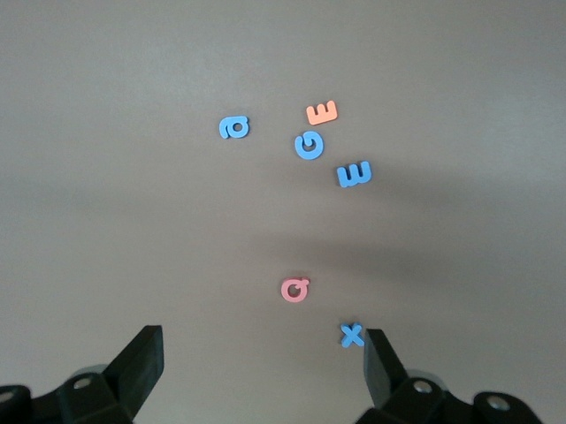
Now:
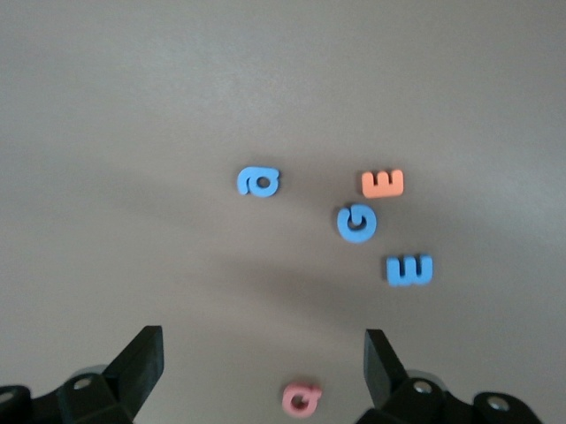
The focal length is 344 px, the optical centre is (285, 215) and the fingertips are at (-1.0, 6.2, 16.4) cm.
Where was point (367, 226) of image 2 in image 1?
[317, 146]
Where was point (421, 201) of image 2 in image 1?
[352, 121]
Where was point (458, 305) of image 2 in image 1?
[395, 194]
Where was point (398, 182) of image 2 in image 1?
[332, 109]
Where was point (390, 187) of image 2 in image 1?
[327, 114]
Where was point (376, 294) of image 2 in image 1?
[333, 196]
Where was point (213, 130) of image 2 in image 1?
[196, 96]
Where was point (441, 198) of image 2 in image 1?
[366, 116]
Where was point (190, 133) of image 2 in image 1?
[180, 101]
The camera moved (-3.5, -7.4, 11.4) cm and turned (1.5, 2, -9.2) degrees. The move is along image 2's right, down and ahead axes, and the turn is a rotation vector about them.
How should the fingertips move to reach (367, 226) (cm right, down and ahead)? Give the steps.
In image 1: (317, 146)
Lens distortion: small
Corrected for the turn = (317, 146) rotated by (-1.5, -2, 9.2) degrees = (315, 160)
Disparity in y = 160 − 226 = -66 px
Pixels from centre = 160 − 215 = -55 px
Depth = (focal length × move down − pixels from centre × move ahead) / disparity = (344 × (-7.4) − (-55) × 11.4) / (-66) = (-2545.6 − (-627)) / (-66) = -1918.6 / (-66) = 29.1 cm
Right of the camera = (x − centre x) × depth / focal length = (367 − 285) × 29.1 / 344 = 6.9 cm
Down from the camera = (y − centre y) × depth / focal length = (226 − 215) × 29.1 / 344 = 0.9 cm
From the fingertips = (right, down, depth) − fingertips = (6.9, 0.9, 29.1) − (-1.0, 6.2, 16.4) = (7.9, -5.3, 12.7) cm
If I closed now, would that point be between the fingertips? no
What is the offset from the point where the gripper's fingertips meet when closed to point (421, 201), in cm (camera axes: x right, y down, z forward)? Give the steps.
In image 1: (352, 121)
Lens distortion: small
Corrected for the turn = (352, 121) rotated by (-1.5, -2, 9.2) degrees = (353, 142)
Disparity in x = 353 − 421 = -68 px
Pixels from centre = 353 − 285 = 68 px
Depth = (focal length × move right − pixels from centre × move ahead) / disparity = (344 × (-3.5) − 68 × 11.4) / (-68) = (-1204 − 775.2) / (-68) = -1979.2 / (-68) = 29.1 cm
Right of the camera = (x − centre x) × depth / focal length = (421 − 285) × 29.1 / 344 = 11.5 cm
Down from the camera = (y − centre y) × depth / focal length = (201 − 215) × 29.1 / 344 = -1.2 cm
From the fingertips = (right, down, depth) − fingertips = (11.5, -1.2, 29.1) − (-1.0, 6.2, 16.4) = (12.5, -7.4, 12.7) cm
If I closed now, would that point be between the fingertips? no
